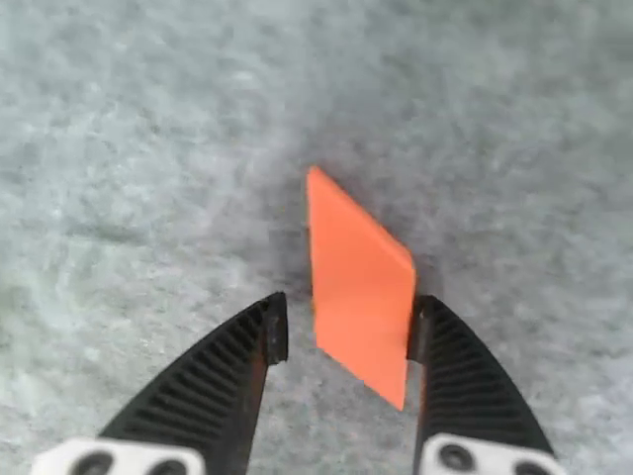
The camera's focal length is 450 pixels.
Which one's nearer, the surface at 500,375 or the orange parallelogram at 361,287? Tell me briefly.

The surface at 500,375 is nearer the lens.

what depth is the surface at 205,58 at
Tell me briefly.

Somewhere near 4.0 inches.

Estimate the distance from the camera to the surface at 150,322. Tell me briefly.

Maybe 5.3 inches.

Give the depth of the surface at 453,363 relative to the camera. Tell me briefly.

About 3.8 inches.

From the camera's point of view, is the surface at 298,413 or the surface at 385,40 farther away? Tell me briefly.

The farther one is the surface at 298,413.

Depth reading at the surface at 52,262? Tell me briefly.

Depth: 5.0 inches.

